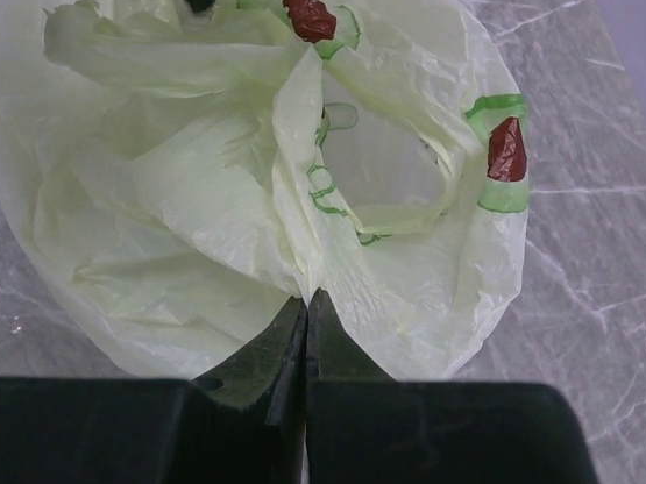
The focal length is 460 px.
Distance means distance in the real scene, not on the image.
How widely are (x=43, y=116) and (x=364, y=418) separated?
18.9cm

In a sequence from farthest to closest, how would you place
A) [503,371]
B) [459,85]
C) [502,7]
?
[502,7] → [503,371] → [459,85]

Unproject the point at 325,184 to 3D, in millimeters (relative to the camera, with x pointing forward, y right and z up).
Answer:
(160, 1, 20)

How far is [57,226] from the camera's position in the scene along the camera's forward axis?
0.17 meters

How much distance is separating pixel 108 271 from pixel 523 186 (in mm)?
146

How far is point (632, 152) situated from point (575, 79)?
0.10 m

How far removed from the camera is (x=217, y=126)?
16.3 centimetres

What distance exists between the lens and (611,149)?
1.573 feet

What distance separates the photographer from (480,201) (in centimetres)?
15.3

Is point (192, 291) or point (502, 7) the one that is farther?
point (502, 7)

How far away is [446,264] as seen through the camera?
0.532 ft

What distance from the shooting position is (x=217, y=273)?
16.0 centimetres

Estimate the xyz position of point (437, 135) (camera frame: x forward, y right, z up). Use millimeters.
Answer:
(156, 39, 36)

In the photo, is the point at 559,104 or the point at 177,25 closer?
the point at 177,25

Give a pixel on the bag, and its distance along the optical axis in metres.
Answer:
(178, 200), 0.147 metres

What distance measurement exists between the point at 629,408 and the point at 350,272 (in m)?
0.41

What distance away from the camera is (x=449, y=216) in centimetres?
16.1

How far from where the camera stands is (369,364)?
0.09 m
